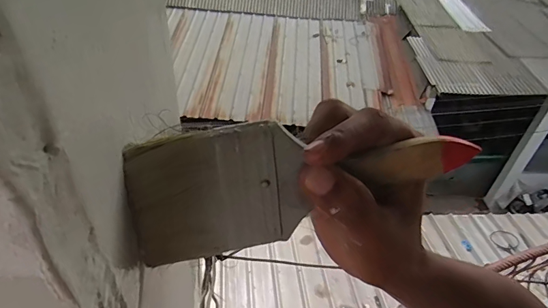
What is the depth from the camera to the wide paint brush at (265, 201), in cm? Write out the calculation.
Opposite edges: (134, 224), (481, 149)
Real span parallel to the image plane ≈ 17.2 cm
Span in pixels = √((481 - 134)² + (224 - 149)²) = 355 px
Focal length ≈ 400 px
Distance from the camera = focal length · real span / span in pixels = 400 · 17.2 / 355 = 19.4 cm
